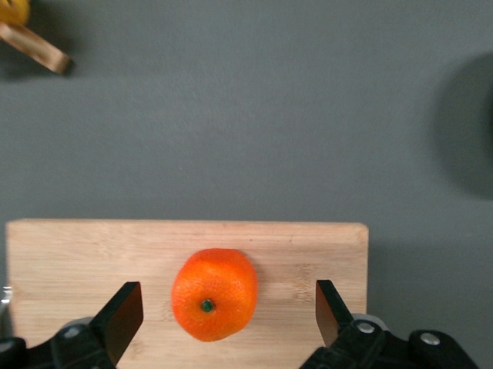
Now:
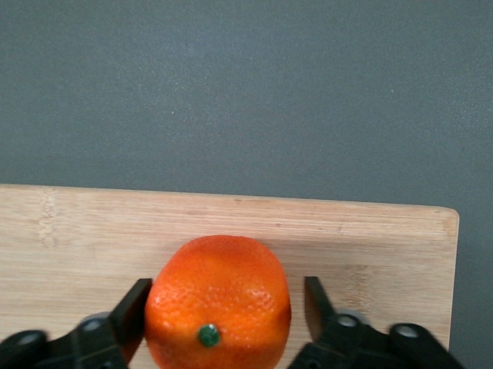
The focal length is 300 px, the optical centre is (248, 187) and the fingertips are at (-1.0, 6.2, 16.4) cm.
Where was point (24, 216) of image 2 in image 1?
[89, 240]
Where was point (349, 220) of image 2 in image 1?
[296, 235]
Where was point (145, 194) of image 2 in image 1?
[166, 223]
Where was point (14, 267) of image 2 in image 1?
[84, 273]
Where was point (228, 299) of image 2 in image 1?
[217, 285]
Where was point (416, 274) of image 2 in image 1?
[341, 268]
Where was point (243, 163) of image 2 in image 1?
[228, 199]
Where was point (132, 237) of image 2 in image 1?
[159, 251]
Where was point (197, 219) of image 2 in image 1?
[199, 238]
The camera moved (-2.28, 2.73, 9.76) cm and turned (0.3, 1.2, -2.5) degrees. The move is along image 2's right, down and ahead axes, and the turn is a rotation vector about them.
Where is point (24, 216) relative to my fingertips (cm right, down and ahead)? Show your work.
Match in image 1: (89, 240)
Lens distortion: small
With the camera's turn undone = (89, 240) rotated by (-0.3, -1.2, 2.5) degrees = (78, 235)
Parallax in x = 78 − 24 = 54 px
Pixels from centre = 78 − 248 = -170 px
Depth = (focal length × move right − pixels from centre × move ahead) / parallax = (300 × (-2.28) − (-170) × 9.76) / 54 = (-684 − (-1659.2)) / 54 = 975.2 / 54 = 18.1 cm
Right of the camera ≈ -13.7 cm
Down from the camera ≈ 1.8 cm
From the fingertips = (right, down, depth) − fingertips = (-13.7, 1.8, 18.1) − (-1.0, 6.2, 16.4) = (-12.7, -4.4, 1.7) cm
Is that point where the fingertips would close? no
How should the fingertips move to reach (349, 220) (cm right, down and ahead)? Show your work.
Match in image 1: (296, 235)
Lens distortion: small
With the camera's turn undone = (296, 235) rotated by (-0.3, -1.2, 2.5) degrees = (287, 238)
Parallax in x = 287 − 349 = -62 px
Pixels from centre = 287 − 248 = 39 px
Depth = (focal length × move right − pixels from centre × move ahead) / parallax = (300 × (-2.28) − 39 × 9.76) / (-62) = (-684 − 380.64) / (-62) = -1064.64 / (-62) = 17.2 cm
Right of the camera = (x − centre x) × depth / focal length = (349 − 248) × 17.2 / 300 = 5.8 cm
Down from the camera = (y − centre y) × depth / focal length = (220 − 187) × 17.2 / 300 = 1.9 cm
From the fingertips = (right, down, depth) − fingertips = (5.8, 1.9, 17.2) − (-1.0, 6.2, 16.4) = (6.8, -4.3, 0.8) cm
Is that point where the fingertips would close? no
